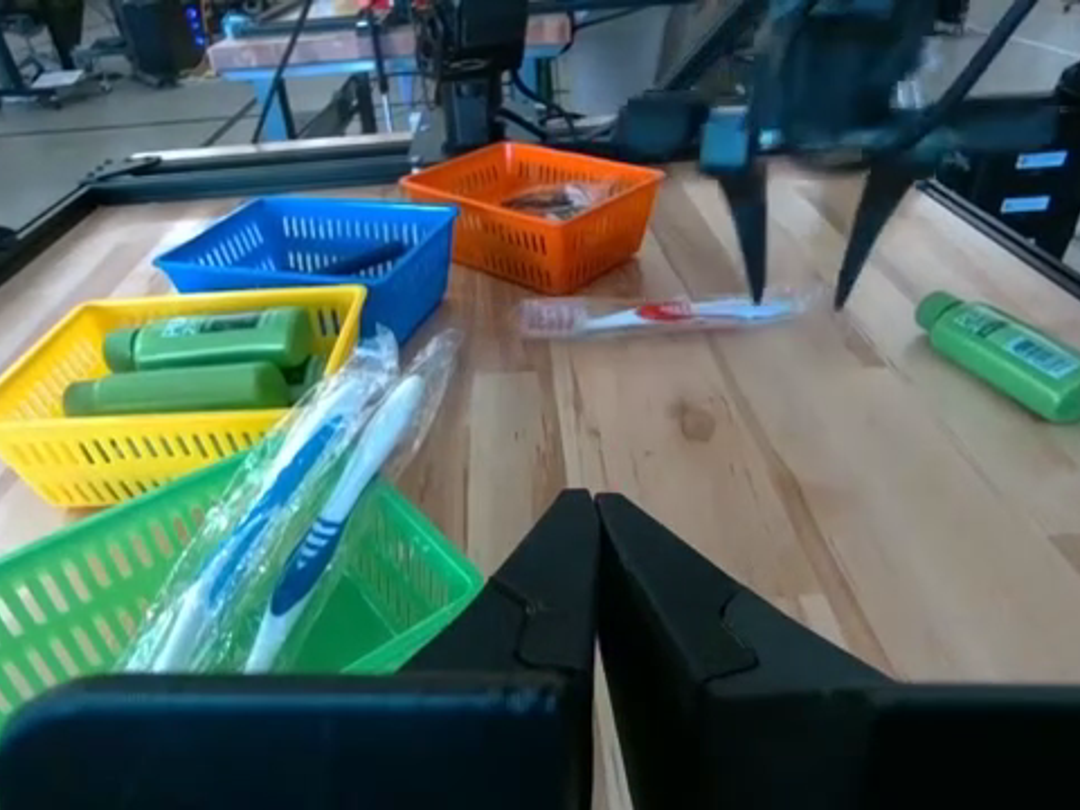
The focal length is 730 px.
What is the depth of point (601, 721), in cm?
22.3
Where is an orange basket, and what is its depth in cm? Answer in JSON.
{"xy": [552, 257], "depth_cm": 43.8}
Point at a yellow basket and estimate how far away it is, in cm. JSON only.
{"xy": [93, 460], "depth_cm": 29.7}
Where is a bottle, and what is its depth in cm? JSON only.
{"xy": [1051, 379], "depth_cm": 31.8}
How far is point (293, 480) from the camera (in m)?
0.223
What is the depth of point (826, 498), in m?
0.298
